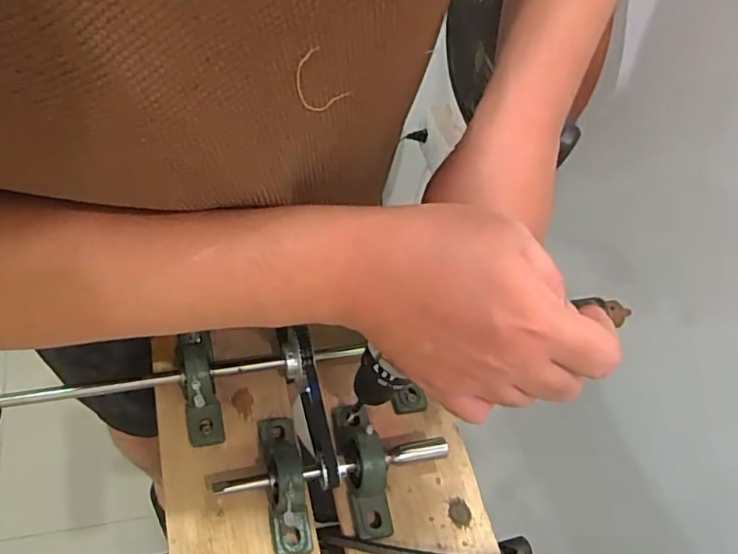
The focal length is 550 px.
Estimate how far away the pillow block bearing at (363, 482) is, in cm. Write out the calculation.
Edge pixels: (351, 407), (378, 541)
Physical size ≈ 12.1 cm
Size in pixels = √((378 − 351)² + (541 − 407)²) = 137 px
Distance = focal length × physical size / size in pixels = 550 × 12.1 / 137 = 48.6 cm
